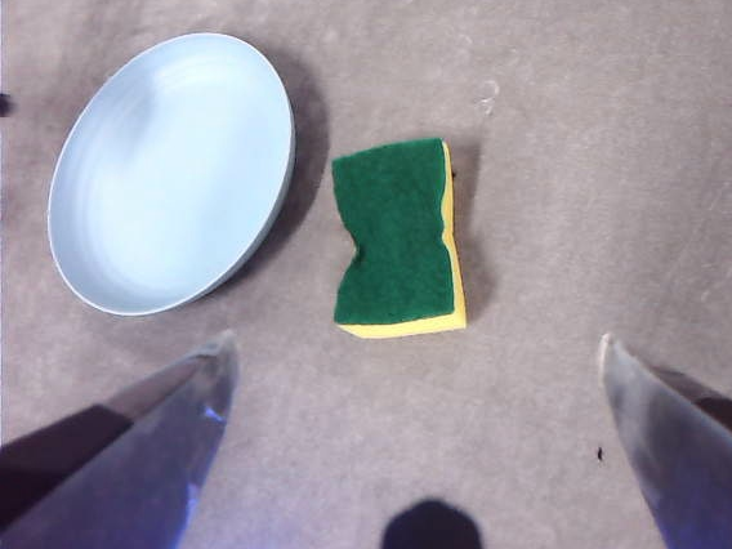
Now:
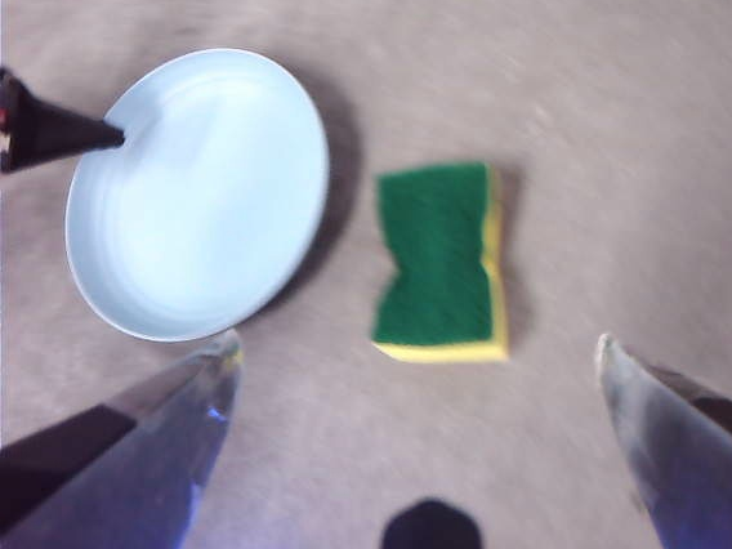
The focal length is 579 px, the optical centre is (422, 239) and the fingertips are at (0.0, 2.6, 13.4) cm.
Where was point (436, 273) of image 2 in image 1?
[395, 250]
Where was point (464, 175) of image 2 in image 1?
[420, 153]
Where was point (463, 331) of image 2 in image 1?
[423, 305]
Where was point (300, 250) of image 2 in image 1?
[262, 234]
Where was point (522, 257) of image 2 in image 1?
[479, 228]
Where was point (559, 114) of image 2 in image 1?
[512, 86]
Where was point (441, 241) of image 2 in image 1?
[399, 219]
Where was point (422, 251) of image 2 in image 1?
[380, 230]
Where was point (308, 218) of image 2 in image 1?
[274, 199]
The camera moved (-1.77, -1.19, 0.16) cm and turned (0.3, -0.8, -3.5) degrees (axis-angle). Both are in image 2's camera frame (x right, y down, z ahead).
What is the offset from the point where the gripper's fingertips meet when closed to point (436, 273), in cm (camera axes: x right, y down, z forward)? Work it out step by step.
In image 1: (395, 250)
Lens distortion: small
Corrected for the turn = (395, 250) rotated by (-0.3, 0.8, 3.5) degrees = (402, 252)
Disparity in x = 402 - 436 = -34 px
Pixels from centre = 402 - 422 = -20 px
Depth = (focal length · move right - pixels from centre · move ahead) / disparity = (579 · (-1.77) - (-20) · 0.16) / (-34) = (-1024.83 - (-3.2)) / (-34) = -1021.63 / (-34) = 30.0 cm
Right of the camera = (x - centre x) · depth / focal length = (436 - 422) · 30.0 / 579 = 0.7 cm
Down from the camera = (y - centre y) · depth / focal length = (273 - 239) · 30.0 / 579 = 1.8 cm
Offset = (right, down, depth) - fingertips = (0.7, 1.8, 30.0) - (0.0, 2.6, 13.4) = (0.7, -0.8, 16.6) cm
Between the fingers? no
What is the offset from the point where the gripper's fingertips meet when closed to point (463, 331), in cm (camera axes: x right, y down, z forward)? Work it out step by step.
In image 1: (423, 305)
Lens distortion: small
Corrected for the turn = (423, 305) rotated by (-0.3, 0.8, 3.5) degrees = (427, 308)
Disparity in x = 427 - 463 = -36 px
Pixels from centre = 427 - 422 = 5 px
Depth = (focal length · move right - pixels from centre · move ahead) / disparity = (579 · (-1.77) - 5 · 0.16) / (-36) = (-1024.83 - 0.8) / (-36) = -1025.63 / (-36) = 28.5 cm
Right of the camera = (x - centre x) · depth / focal length = (463 - 422) · 28.5 / 579 = 2.0 cm
Down from the camera = (y - centre y) · depth / focal length = (331 - 239) · 28.5 / 579 = 4.5 cm
Offset = (right, down, depth) - fingertips = (2.0, 4.5, 28.5) - (0.0, 2.6, 13.4) = (2.0, 1.9, 15.1) cm
Between the fingers? no
